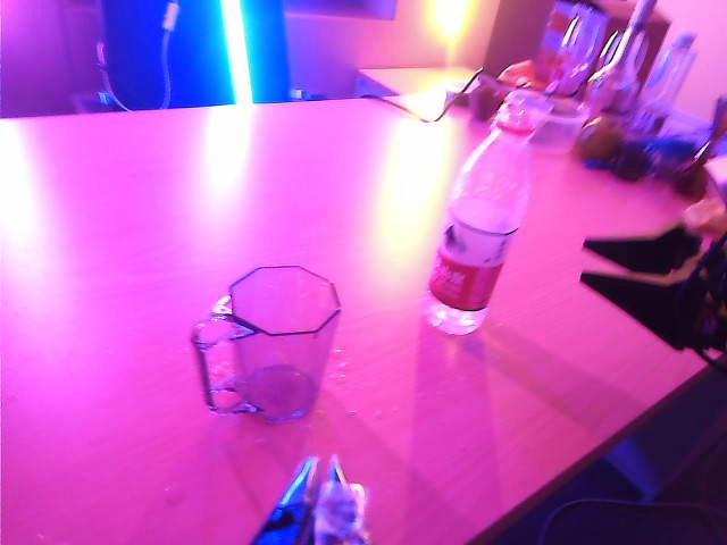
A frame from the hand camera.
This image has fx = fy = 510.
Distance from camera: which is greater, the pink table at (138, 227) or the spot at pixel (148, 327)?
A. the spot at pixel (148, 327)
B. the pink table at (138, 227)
B
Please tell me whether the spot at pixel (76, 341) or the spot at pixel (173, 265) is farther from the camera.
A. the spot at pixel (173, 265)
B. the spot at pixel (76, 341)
A
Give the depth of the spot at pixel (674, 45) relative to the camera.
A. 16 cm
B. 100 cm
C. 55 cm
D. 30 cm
B
